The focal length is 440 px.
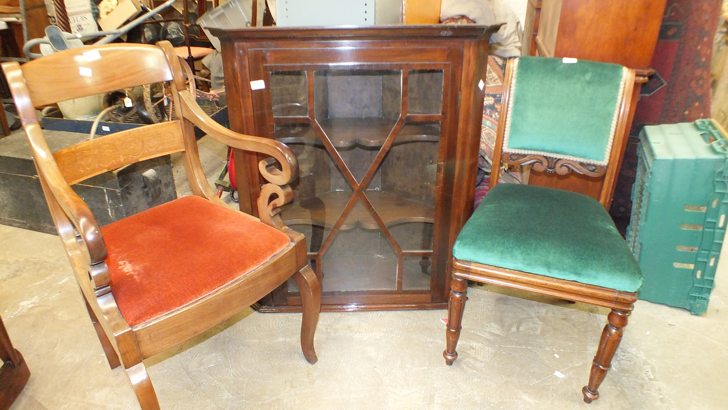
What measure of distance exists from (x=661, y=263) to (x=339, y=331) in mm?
1276

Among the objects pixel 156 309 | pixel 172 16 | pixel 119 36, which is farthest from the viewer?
pixel 172 16

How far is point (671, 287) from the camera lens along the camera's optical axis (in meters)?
1.74

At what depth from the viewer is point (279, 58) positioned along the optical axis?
137cm

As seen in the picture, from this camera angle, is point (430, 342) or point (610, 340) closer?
point (610, 340)

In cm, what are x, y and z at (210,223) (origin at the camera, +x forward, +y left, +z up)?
(128, 45, -5)

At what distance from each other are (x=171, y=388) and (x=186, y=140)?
0.80m

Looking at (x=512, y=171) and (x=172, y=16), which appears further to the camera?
(x=172, y=16)

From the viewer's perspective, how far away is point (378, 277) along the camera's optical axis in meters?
1.72

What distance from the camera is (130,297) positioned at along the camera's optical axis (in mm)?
991

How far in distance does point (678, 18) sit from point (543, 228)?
4.26ft

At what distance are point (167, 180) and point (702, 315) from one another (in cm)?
252

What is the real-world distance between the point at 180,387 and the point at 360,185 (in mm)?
884

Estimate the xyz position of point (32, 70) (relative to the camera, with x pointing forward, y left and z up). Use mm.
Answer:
(1046, 787, 319)

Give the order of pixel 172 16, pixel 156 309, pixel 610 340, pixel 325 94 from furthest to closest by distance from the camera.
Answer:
pixel 172 16
pixel 325 94
pixel 610 340
pixel 156 309

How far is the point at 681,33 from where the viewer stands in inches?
72.9

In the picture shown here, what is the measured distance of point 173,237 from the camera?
47.5 inches

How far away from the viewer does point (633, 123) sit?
79.9 inches

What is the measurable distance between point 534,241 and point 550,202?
0.86ft

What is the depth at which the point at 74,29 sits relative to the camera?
4148 millimetres

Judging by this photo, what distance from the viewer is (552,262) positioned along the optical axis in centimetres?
120

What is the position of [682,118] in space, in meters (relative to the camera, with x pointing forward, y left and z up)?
(1.92, -1.39, 0.38)
